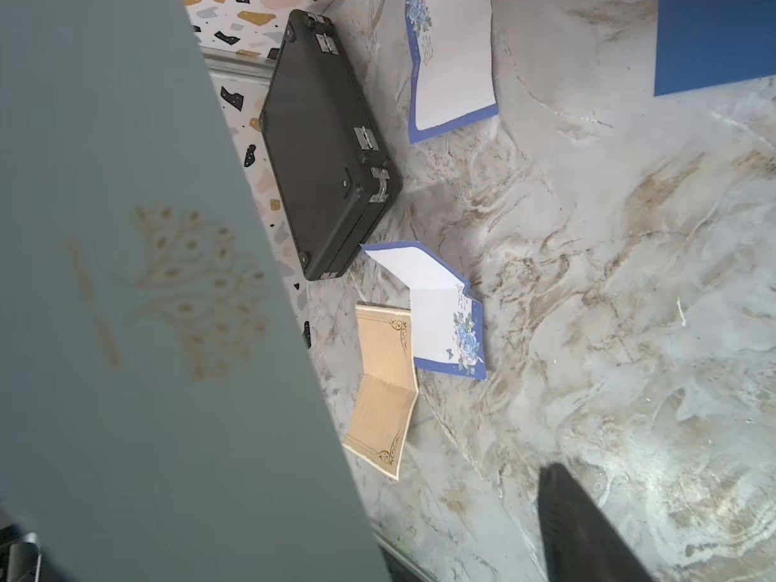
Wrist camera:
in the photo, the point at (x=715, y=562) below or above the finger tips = Below.
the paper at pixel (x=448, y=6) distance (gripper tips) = 43.5 centimetres.
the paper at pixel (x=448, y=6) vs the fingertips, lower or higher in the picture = Higher.
